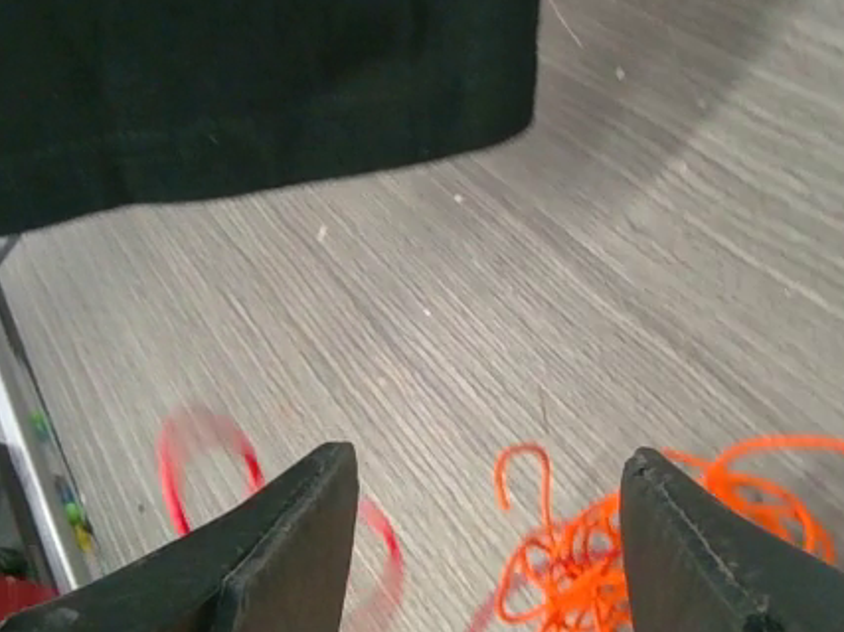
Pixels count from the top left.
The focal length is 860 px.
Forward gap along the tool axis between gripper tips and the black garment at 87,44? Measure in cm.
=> 8.3
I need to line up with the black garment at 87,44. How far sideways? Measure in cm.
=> 8.3 left
